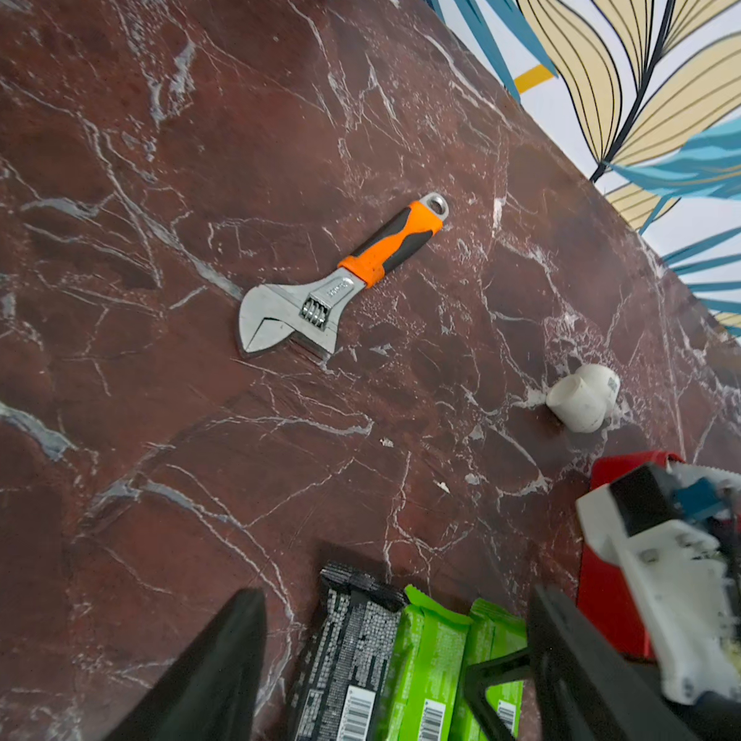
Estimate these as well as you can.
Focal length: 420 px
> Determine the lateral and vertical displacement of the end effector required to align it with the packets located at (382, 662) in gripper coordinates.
0.006 meters to the left, 0.129 meters down.
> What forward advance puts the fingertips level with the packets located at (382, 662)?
0.062 meters.
